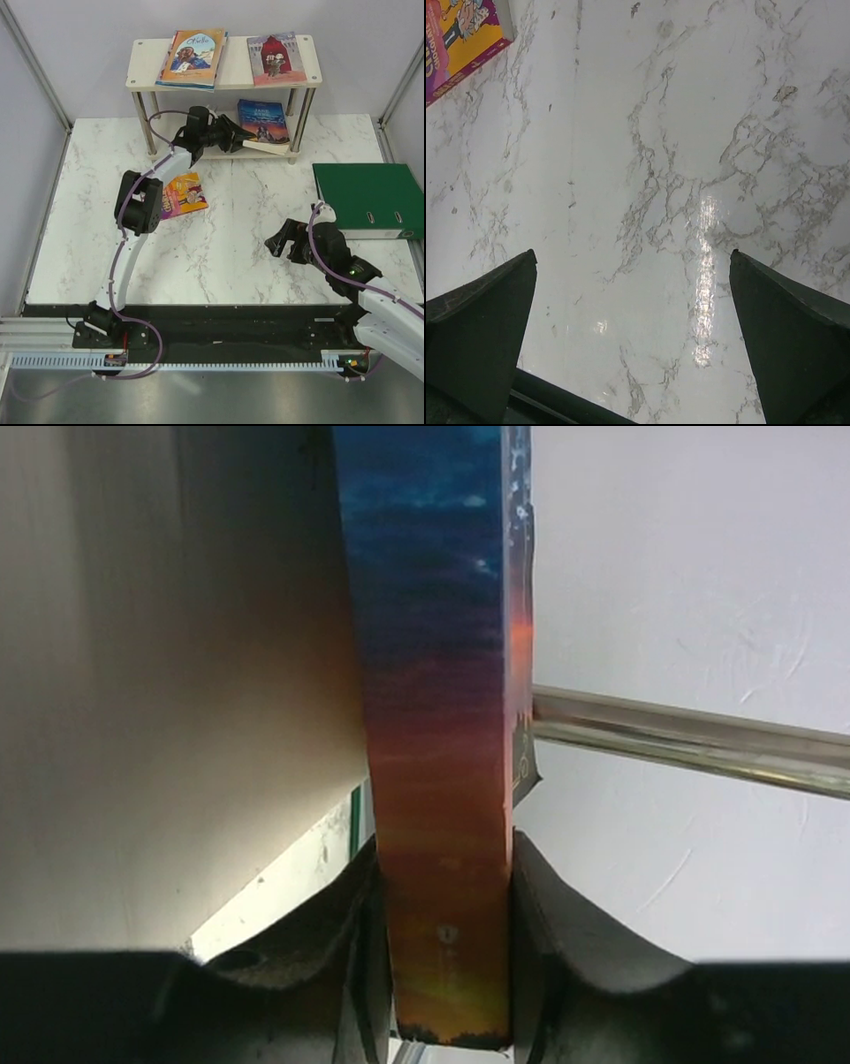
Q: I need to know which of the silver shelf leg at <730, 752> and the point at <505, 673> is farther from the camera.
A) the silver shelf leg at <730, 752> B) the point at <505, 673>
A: A)
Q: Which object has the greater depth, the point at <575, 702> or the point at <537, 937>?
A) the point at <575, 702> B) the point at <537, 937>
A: A)
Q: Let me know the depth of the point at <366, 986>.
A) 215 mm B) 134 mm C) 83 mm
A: C)
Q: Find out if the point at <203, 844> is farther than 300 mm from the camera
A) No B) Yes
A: A)
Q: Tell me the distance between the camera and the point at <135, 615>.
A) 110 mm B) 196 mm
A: A)
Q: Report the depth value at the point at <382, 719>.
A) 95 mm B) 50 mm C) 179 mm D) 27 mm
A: A)
